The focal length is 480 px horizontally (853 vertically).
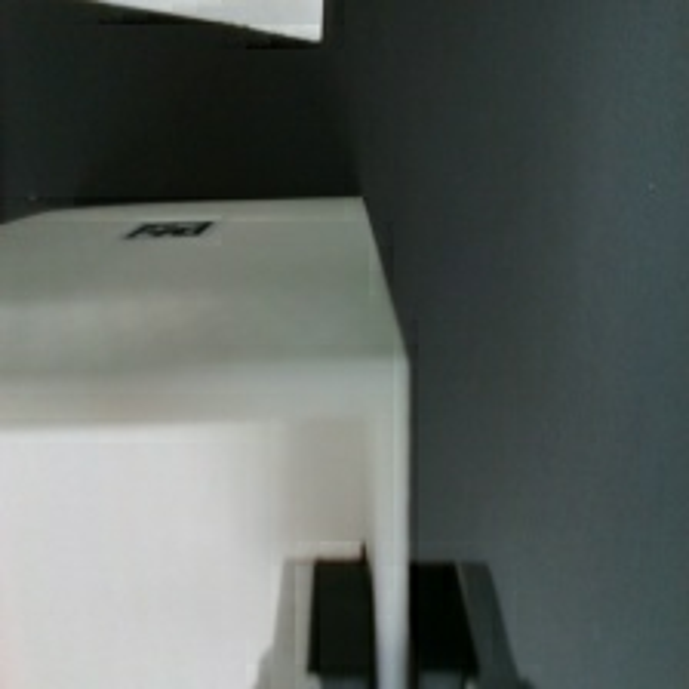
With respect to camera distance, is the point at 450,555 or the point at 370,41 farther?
the point at 450,555

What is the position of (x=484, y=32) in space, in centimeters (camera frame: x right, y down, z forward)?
(4.6, -5.8, 16.5)

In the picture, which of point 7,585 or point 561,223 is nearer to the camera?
point 7,585

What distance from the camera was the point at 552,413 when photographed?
184mm

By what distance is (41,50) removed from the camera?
16.9cm

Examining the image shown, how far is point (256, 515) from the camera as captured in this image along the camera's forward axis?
14.4 cm

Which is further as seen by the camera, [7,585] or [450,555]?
[450,555]

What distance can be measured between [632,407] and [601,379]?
0.045ft

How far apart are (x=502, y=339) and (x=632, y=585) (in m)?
0.080

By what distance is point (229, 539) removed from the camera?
145 mm

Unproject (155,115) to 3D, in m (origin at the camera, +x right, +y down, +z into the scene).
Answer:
(-0.068, -0.044, 0.170)

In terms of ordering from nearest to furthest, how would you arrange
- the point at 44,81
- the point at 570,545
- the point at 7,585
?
the point at 7,585, the point at 44,81, the point at 570,545

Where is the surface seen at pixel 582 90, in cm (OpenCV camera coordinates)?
(8.0, -4.8, 16.7)

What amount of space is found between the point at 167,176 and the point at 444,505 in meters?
0.124

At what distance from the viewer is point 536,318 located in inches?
7.02

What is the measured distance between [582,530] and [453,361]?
65mm

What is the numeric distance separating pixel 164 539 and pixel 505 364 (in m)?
0.122

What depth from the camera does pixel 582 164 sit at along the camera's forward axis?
0.171m

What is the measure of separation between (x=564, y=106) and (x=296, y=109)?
0.092 m

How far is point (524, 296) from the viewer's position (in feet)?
0.581

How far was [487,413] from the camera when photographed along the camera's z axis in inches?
7.23

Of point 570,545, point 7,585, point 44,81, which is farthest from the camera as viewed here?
point 570,545

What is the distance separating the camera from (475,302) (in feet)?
0.583
